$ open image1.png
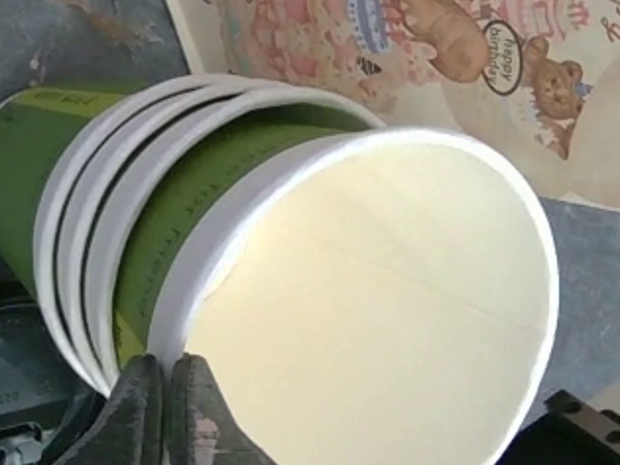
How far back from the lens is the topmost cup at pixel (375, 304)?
Approx. 20.4 cm.
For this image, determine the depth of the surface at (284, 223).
Approx. 21.4 cm.
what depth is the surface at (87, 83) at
Approx. 29.0 cm.
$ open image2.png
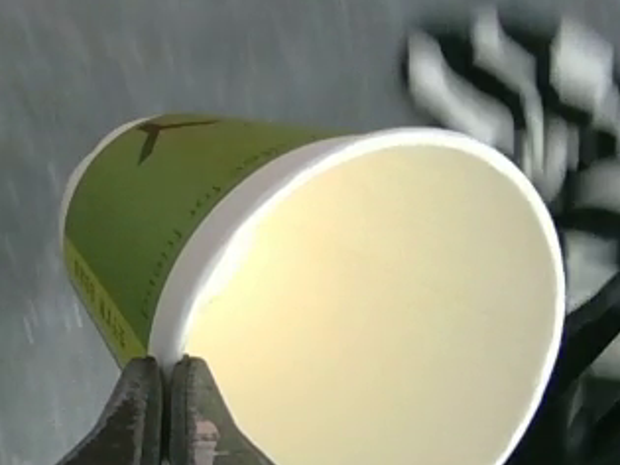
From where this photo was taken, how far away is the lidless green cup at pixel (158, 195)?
Approx. 16.7 cm.
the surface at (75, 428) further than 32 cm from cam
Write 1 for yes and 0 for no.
1
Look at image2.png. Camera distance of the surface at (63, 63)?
Approx. 46.0 cm.
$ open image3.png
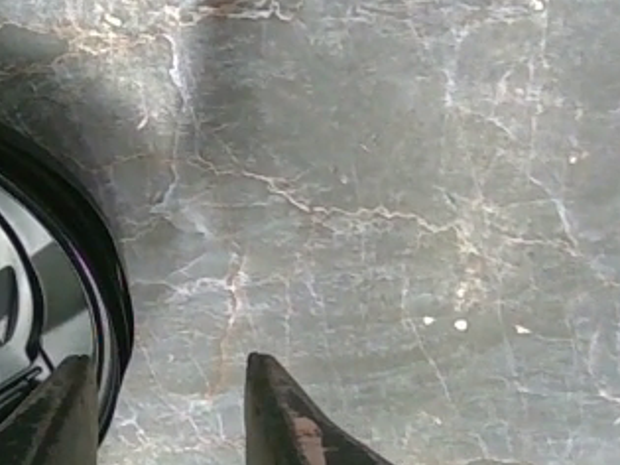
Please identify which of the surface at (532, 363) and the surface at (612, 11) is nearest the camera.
The surface at (612, 11).
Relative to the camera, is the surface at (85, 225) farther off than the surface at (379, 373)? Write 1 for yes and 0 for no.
0
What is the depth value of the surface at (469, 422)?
Approx. 21.5 cm.
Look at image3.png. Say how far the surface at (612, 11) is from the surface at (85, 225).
Approx. 10.8 cm.
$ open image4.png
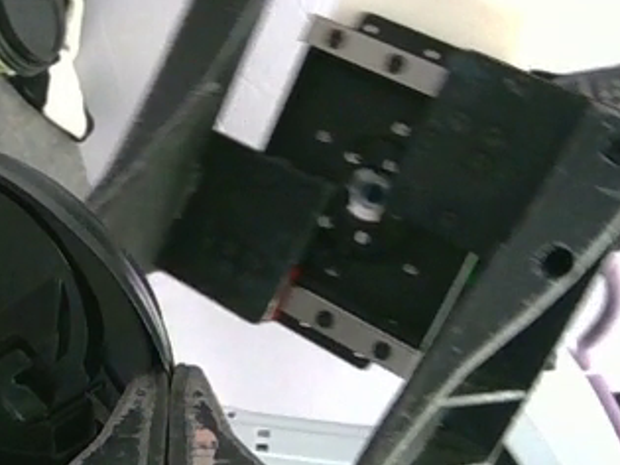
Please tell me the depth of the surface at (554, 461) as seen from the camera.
Approx. 50.3 cm.
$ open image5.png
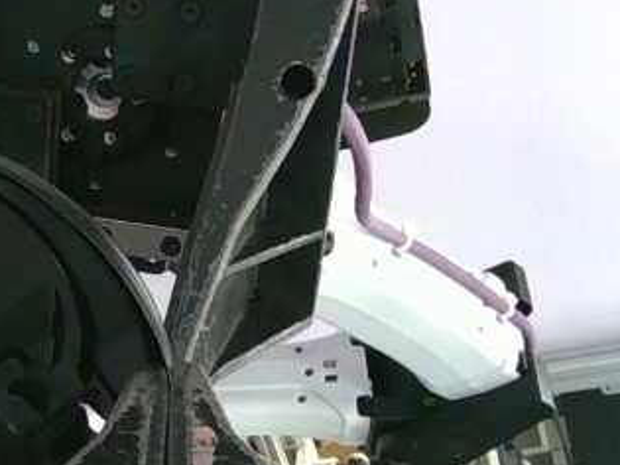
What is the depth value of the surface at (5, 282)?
Approx. 14.7 cm.
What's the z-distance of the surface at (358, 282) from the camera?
Approx. 42.3 cm.
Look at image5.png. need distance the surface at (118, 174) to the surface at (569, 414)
Approx. 86.5 cm.
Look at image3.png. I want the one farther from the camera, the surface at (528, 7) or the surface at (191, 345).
The surface at (191, 345).
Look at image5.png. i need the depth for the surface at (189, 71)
Approx. 22.2 cm.
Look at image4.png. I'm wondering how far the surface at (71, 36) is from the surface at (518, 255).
Approx. 65.9 cm.
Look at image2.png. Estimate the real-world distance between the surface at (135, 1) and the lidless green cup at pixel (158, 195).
Approx. 35.9 cm.
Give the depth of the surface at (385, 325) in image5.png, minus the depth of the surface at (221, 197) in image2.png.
29.9 cm.
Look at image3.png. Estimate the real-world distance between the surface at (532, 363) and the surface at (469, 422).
Approx. 2.2 cm.
